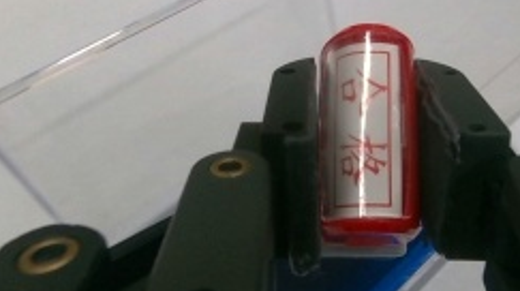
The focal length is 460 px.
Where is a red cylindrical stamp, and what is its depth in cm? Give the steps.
Location: (366, 90)
Endpoints: (365, 24), (371, 253)
Size in the image = √((371 - 365)² + (253 - 24)²) = 229 px
Actual size ≈ 5.2 cm
Distance from the camera = focal length · actual size / size in the image = 460 · 5.2 / 229 = 10.4 cm
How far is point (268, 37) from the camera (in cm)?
27.8
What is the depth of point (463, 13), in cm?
30.1
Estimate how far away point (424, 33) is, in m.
0.29
